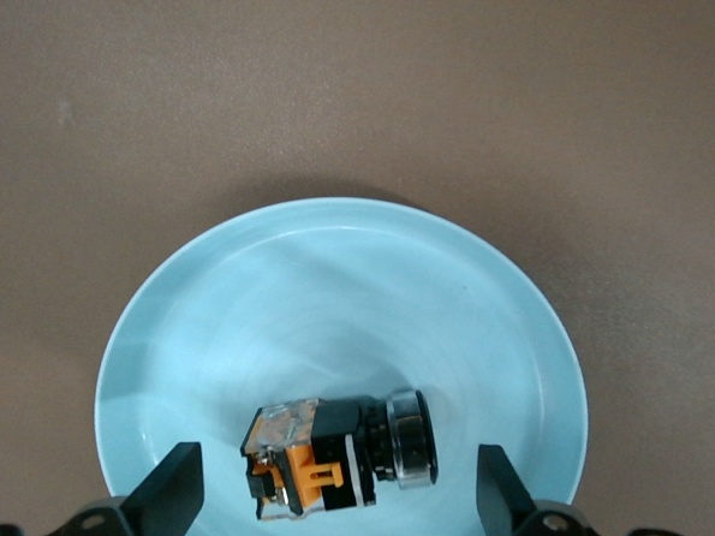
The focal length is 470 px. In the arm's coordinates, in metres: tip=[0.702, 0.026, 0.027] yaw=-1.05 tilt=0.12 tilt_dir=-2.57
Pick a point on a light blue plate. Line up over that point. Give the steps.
Light blue plate: pixel (321, 297)
Where the gripper would land: (339, 469)
Gap right in the picture: about -0.007 m
Gap up in the picture: about 0.057 m
Picture right, in the arm's axes = (cos(yaw), sin(yaw)) = (cos(-1.05), sin(-1.05)) = (0.498, -0.867)
Picture up, in the arm's axes = (-sin(yaw), cos(yaw)) = (0.867, 0.498)
Move = gap right * picture right + gap up * picture up = -0.007 * (0.498, -0.867) + 0.057 * (0.867, 0.498) = (0.046, 0.034) m
New position = tip + move = (0.702, 0.026) + (0.046, 0.034) = (0.748, 0.060) m
Distance to move = sqrt(0.046^2 + 0.034^2) = 0.057 m
Lined up to begin with (within 0.02 m)? 0.057 >= 0.02, so no
